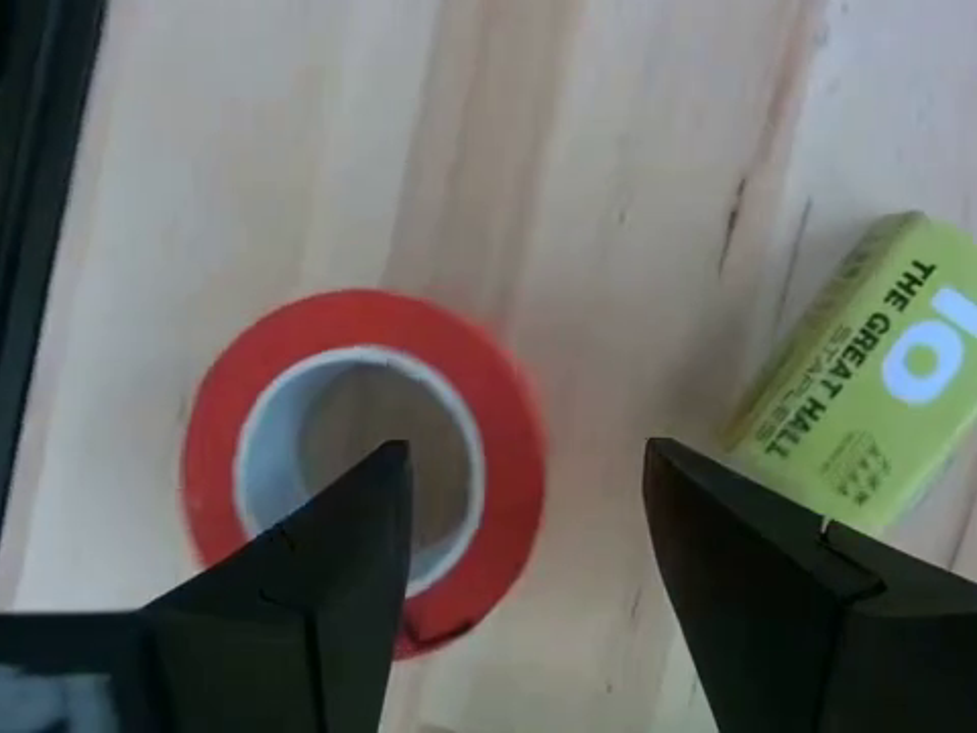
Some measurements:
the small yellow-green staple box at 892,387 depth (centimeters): 10.3
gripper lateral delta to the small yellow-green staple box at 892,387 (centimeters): 5.4 right
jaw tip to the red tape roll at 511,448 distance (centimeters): 1.1
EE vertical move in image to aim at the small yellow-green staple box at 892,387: up
